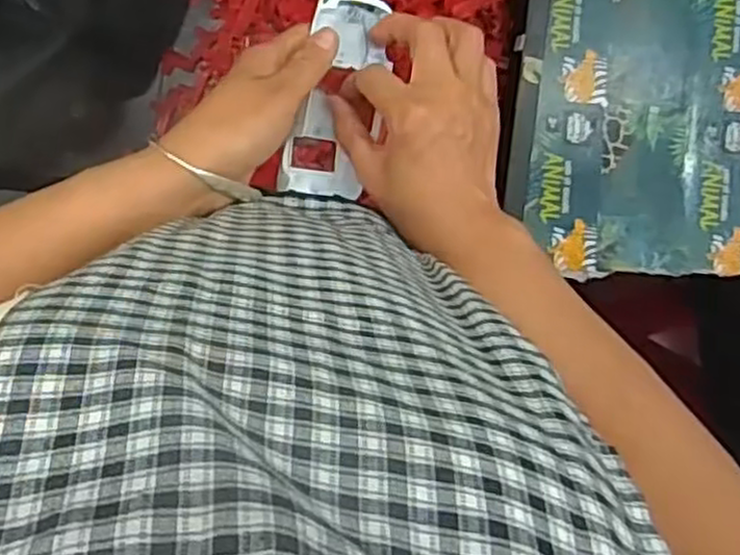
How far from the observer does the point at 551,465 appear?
235mm

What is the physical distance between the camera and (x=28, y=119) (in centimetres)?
54.6

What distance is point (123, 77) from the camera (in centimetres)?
56.5

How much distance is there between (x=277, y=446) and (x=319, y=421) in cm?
1.5

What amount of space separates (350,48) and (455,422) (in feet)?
0.970

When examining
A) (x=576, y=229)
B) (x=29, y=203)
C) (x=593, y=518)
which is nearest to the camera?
(x=593, y=518)

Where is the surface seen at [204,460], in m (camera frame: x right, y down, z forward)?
(-0.038, 0.040, 0.184)

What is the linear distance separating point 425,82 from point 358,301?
0.170m

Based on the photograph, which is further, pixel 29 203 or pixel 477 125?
pixel 477 125

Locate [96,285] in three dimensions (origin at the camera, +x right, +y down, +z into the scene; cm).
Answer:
(-9.2, 0.2, 26.1)

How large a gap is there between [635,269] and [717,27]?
0.220 meters

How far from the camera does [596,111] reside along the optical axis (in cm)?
66.8

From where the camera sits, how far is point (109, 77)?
1.836 ft

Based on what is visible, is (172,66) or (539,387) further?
(172,66)

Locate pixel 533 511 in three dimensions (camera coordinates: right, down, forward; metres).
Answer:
(0.042, 0.059, 0.219)

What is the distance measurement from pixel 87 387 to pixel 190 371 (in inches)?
1.09

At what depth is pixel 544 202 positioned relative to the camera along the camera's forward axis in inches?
26.88

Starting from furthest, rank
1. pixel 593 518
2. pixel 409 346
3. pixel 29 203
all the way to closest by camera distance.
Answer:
pixel 29 203 → pixel 409 346 → pixel 593 518

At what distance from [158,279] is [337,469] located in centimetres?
10.5

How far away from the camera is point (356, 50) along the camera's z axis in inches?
18.42

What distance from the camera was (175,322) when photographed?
0.246m

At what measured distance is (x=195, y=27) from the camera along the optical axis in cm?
61.7

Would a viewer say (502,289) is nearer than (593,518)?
No
